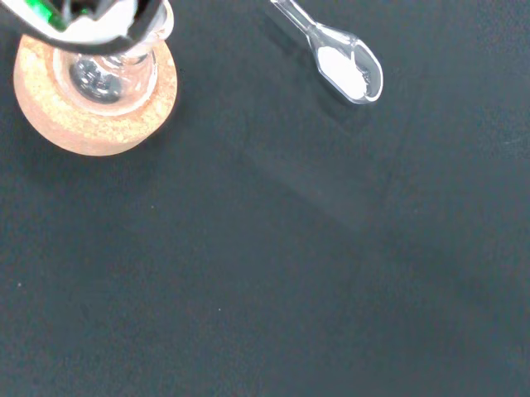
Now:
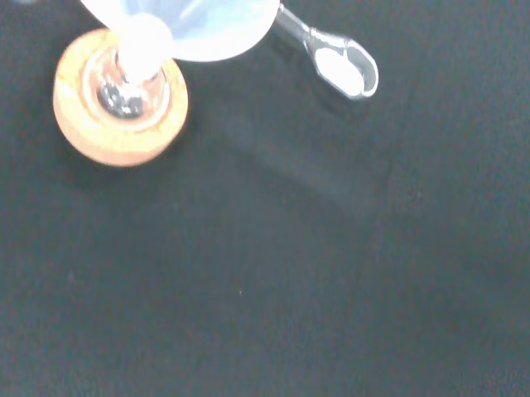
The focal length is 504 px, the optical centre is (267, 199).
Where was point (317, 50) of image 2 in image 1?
[320, 48]
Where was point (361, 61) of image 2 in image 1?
[367, 64]
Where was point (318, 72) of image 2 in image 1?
[320, 70]
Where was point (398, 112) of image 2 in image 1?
[400, 122]
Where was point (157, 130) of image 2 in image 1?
[139, 118]
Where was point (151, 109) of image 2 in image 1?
[134, 94]
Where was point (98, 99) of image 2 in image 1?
[71, 76]
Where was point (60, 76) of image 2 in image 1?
[25, 44]
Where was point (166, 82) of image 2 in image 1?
[155, 65]
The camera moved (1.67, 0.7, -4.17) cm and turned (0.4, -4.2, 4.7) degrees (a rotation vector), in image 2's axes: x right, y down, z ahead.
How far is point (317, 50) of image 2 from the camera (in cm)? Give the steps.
In image 1: (320, 48)
Lens distortion: small
Without the rotation = (320, 48) rotated by (-0.4, 4.2, -4.7) degrees = (345, 45)
Parallax in x = 345 − 317 = 28 px
Pixels from centre = 345 − 267 = 78 px
Depth = (focal length × move right − pixels from centre × move ahead) ÷ parallax = (504 × 1.67 − 78 × (-4.17)) ÷ 28 = (841.68 − (-325.26)) ÷ 28 = 1166.94 ÷ 28 = 41.7 cm
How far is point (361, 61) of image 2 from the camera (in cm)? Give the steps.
In image 1: (367, 64)
Lens distortion: small
Without the rotation = (367, 64) rotated by (-0.4, 4.2, -4.7) degrees = (394, 56)
Parallax in x = 394 − 361 = 33 px
Pixels from centre = 394 − 267 = 127 px
Depth = (focal length × move right − pixels from centre × move ahead) ÷ parallax = (504 × 1.67 − 127 × (-4.17)) ÷ 33 = (841.68 − (-529.59)) ÷ 33 = 1371.27 ÷ 33 = 41.6 cm
